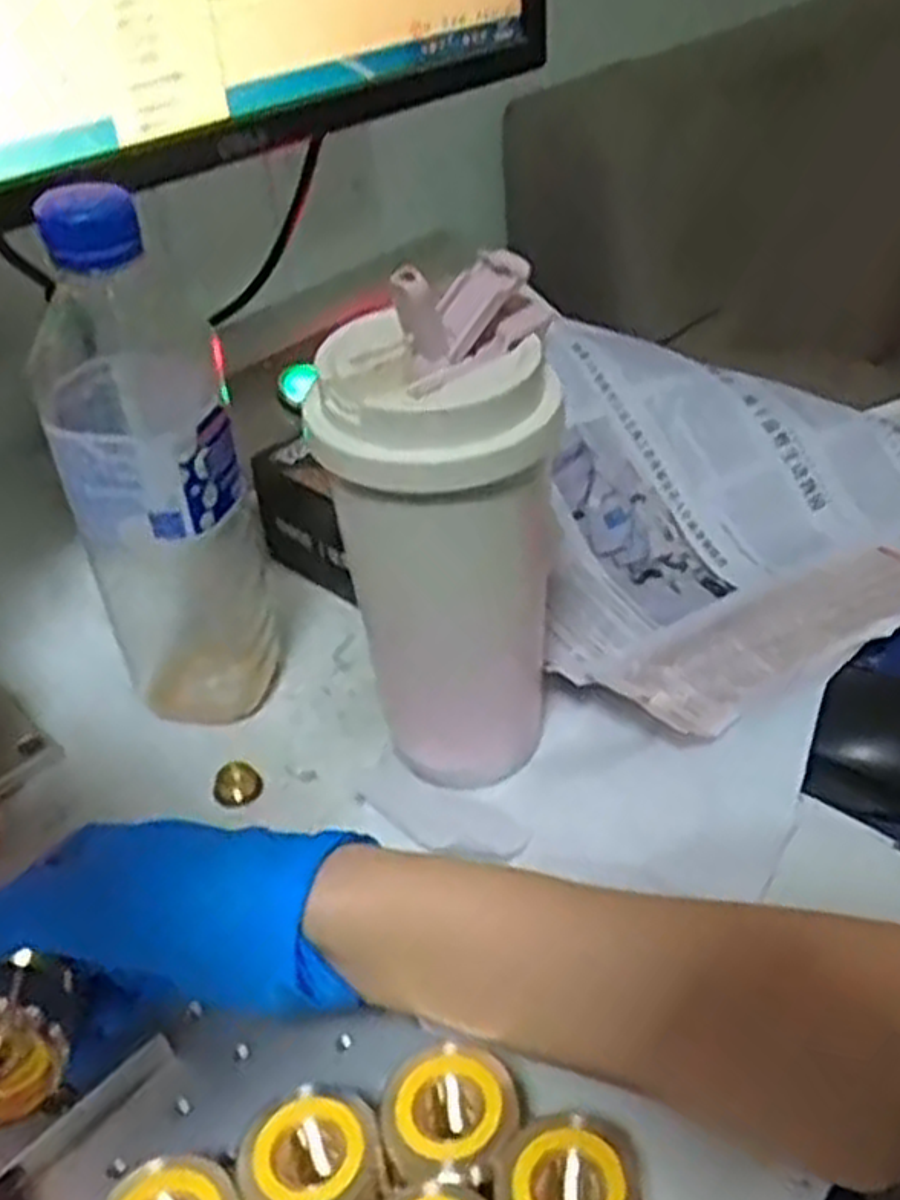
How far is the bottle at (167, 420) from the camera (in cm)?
43.6
